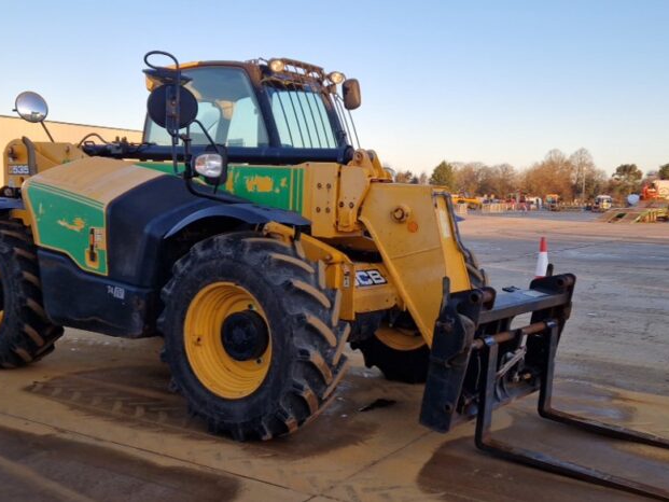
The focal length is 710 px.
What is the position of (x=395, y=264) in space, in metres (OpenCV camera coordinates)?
(0.41, 0.09, 4.78)

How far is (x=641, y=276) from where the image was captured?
46.4ft

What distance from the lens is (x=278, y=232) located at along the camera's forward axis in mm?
4328

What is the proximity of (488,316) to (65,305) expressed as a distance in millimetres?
3171

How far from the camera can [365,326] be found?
16.4 feet

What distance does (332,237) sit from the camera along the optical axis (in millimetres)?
4875

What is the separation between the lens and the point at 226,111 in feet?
17.9

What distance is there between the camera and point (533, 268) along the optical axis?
14997 millimetres

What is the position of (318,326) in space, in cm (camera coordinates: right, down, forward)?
(-9, 43, 406)

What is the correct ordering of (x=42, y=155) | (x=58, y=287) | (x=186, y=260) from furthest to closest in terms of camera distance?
(x=42, y=155), (x=58, y=287), (x=186, y=260)

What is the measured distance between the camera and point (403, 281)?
4773 millimetres

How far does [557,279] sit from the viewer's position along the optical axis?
4827 mm

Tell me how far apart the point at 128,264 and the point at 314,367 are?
5.49 ft

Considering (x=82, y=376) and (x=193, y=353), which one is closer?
(x=193, y=353)

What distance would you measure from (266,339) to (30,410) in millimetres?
1932

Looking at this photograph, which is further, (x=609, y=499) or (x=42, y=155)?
(x=42, y=155)

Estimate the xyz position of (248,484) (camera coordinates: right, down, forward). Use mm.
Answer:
(-465, 1259, 3832)

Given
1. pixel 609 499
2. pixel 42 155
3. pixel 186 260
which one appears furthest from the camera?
pixel 42 155

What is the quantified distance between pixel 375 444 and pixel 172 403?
1.62 m

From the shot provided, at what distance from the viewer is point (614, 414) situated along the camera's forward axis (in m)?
5.26

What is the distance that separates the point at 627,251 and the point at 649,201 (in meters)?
30.2

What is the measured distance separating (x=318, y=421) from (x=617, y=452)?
6.37 ft
